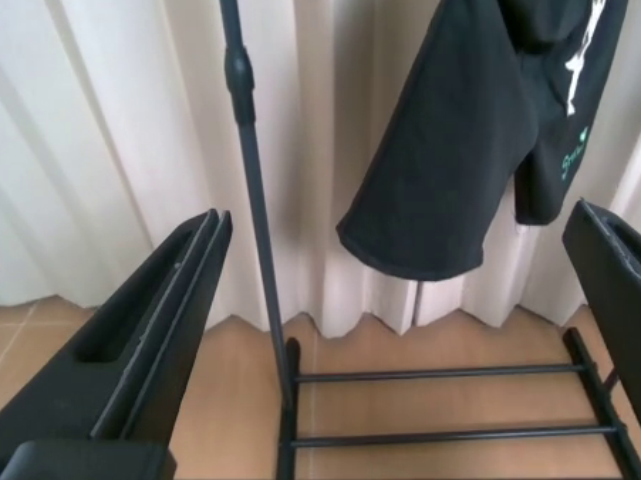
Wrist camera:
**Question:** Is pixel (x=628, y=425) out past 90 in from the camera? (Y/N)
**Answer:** N.

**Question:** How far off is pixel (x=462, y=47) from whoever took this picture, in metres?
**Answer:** 0.388 m.

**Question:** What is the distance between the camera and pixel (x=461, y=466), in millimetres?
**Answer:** 999 mm.

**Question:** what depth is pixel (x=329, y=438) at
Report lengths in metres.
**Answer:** 1.058 m.

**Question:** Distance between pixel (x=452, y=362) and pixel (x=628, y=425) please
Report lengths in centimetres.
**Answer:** 43.2 cm.

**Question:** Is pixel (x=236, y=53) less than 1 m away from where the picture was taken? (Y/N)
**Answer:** Y.

